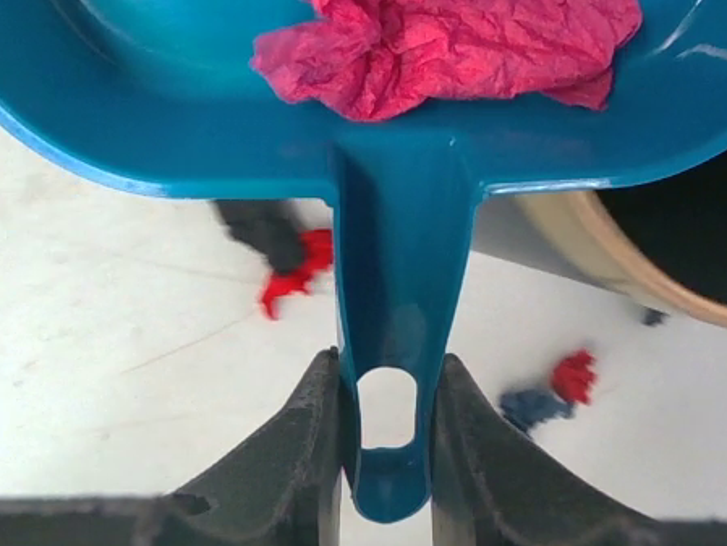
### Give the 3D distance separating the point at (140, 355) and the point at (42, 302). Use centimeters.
5.9

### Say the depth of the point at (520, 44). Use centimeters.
9.8

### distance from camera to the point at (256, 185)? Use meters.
0.096

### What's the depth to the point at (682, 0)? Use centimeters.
10.4

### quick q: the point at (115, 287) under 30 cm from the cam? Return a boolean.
False

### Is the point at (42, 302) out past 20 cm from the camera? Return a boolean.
True

